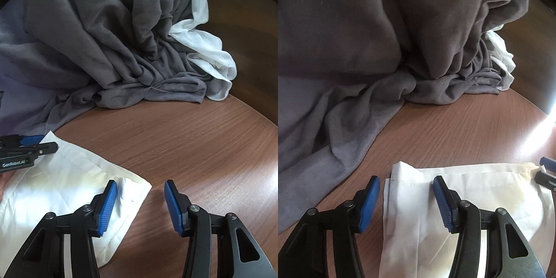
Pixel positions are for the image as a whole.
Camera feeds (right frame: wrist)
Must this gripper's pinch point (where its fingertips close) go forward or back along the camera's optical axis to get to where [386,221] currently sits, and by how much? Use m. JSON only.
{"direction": "back", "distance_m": 0.026}

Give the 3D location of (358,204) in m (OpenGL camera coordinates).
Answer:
(-0.037, -0.043, -0.073)

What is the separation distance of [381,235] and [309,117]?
6.15 inches

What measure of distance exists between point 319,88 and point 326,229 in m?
0.15

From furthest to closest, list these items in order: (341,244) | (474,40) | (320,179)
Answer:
(474,40), (320,179), (341,244)

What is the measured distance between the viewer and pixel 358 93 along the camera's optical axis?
15.8 cm

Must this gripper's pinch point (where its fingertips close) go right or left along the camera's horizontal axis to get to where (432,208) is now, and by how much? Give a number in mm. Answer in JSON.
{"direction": "right", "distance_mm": 24}

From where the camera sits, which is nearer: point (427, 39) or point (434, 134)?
point (427, 39)

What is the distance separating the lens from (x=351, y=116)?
0.15 meters

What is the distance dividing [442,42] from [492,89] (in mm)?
209

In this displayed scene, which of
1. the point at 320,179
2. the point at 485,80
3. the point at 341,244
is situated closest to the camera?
the point at 341,244

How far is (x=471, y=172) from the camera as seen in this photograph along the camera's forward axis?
138mm

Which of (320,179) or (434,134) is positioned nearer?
(320,179)

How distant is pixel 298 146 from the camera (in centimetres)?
11.2

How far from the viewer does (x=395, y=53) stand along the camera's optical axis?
137mm

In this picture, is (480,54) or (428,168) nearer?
(428,168)

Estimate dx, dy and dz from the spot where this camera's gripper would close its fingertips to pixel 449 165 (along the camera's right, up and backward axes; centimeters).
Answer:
(4.7, 0.9, -1.9)

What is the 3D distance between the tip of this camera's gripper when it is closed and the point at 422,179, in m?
0.02

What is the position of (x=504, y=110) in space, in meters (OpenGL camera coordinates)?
(0.187, 0.063, -0.235)

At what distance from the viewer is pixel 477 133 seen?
18.4 cm

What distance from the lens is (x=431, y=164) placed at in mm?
148

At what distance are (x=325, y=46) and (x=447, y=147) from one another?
0.564 ft

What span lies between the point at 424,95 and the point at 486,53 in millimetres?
183

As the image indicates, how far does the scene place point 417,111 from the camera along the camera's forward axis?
202mm

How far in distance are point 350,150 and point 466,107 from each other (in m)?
0.20

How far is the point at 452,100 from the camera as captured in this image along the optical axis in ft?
0.72

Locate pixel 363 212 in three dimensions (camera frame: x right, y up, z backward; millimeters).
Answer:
(-32, -45, -68)
